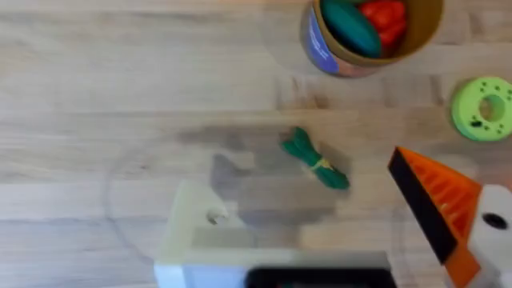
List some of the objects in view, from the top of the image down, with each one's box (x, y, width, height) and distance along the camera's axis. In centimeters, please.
1. green plastic object: [320, 0, 62, 58], 30.9 cm
2. cardboard canister: [304, 0, 140, 78], 33.6 cm
3. red plastic object: [359, 0, 48, 47], 34.4 cm
4. green plastic object: [451, 77, 61, 65], 39.2 cm
5. green string bundle: [281, 127, 69, 63], 37.2 cm

